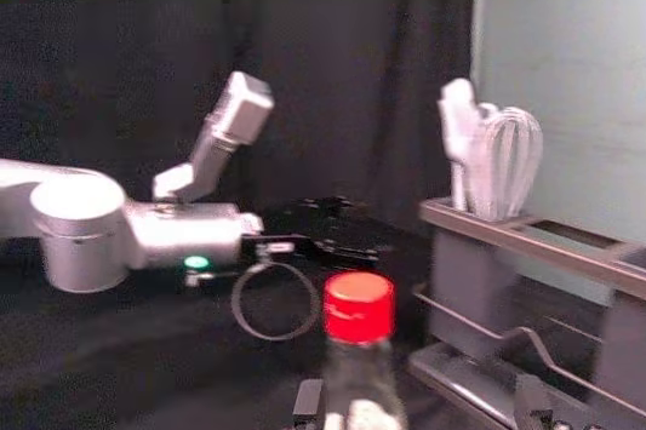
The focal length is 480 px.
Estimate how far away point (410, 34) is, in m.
0.91
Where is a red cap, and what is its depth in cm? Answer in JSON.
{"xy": [359, 296], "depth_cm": 20.8}
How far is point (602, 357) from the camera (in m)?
0.30
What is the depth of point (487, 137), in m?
0.36
